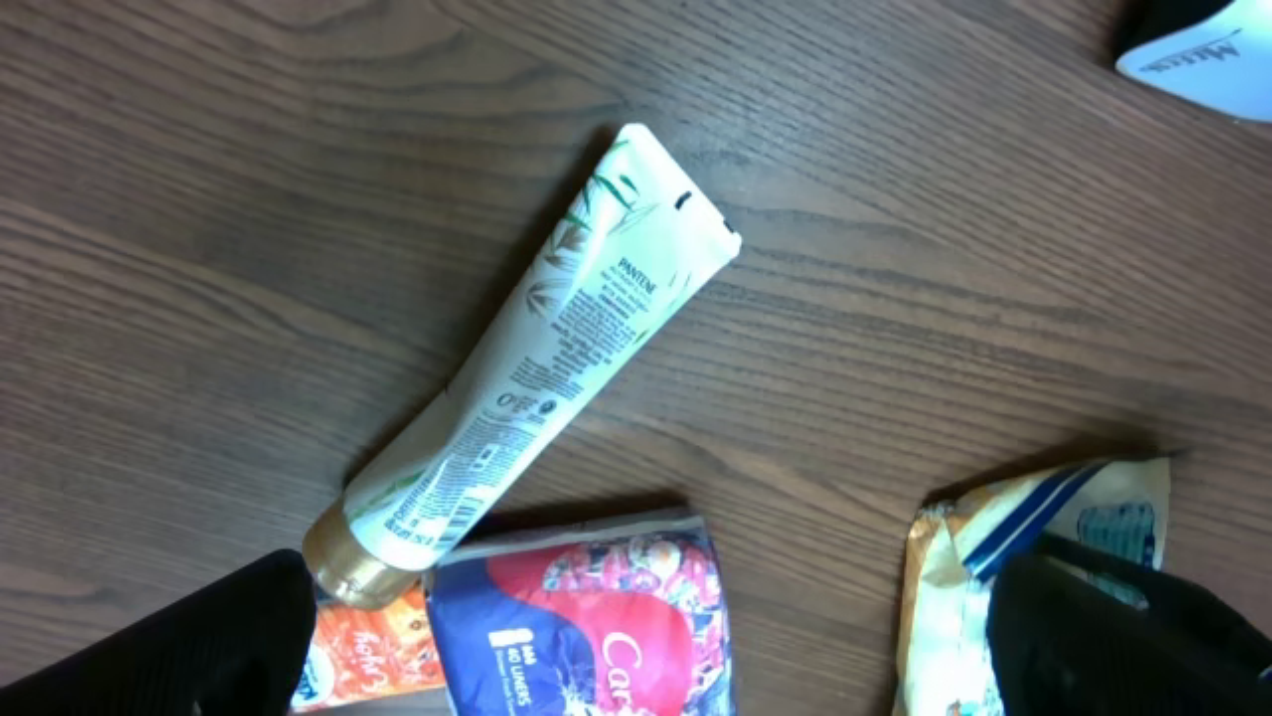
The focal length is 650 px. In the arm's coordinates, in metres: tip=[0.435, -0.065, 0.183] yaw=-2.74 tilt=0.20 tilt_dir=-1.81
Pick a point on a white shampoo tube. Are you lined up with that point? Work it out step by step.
White shampoo tube: pixel (642, 239)
Spot straight below the gripper: (587, 333)
Error right in the image ~ 0.021 m
Error up in the image ~ 0.034 m
Image right, in the arm's axes = (cos(yaw), sin(yaw)) = (cos(-2.74), sin(-2.74)) = (-0.920, -0.391)
Image up, in the arm's axes = (-sin(yaw), cos(yaw)) = (0.391, -0.920)
Move = error right * image right + error up * image up = 0.021 * (-0.920, -0.391) + 0.034 * (0.391, -0.920) = (-0.006, -0.039) m
Goal = tip + move = (0.435, -0.065) + (-0.006, -0.039) = (0.429, -0.104) m
Distance to move = sqrt((-0.006)**2 + (-0.039)**2) = 0.039 m
Lined up (within 0.02 m)? 0.039 >= 0.02, so no
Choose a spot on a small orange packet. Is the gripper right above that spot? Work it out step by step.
Small orange packet: pixel (372, 649)
Spot straight below the gripper: (587, 333)
Error right in the image ~ -0.097 m
Error up in the image ~ -0.144 m
Image right, in the arm's axes = (cos(yaw), sin(yaw)) = (cos(-2.74), sin(-2.74)) = (-0.920, -0.391)
Image up, in the arm's axes = (-sin(yaw), cos(yaw)) = (0.391, -0.920)
Move = error right * image right + error up * image up = -0.097 * (-0.920, -0.391) + (-0.144) * (0.391, -0.920) = (0.033, 0.170) m
Goal = tip + move = (0.435, -0.065) + (0.033, 0.170) = (0.468, 0.105) m
Distance to move = sqrt(0.033**2 + 0.170**2) = 0.173 m
Lined up (within 0.02 m)? 0.173 >= 0.02, so no
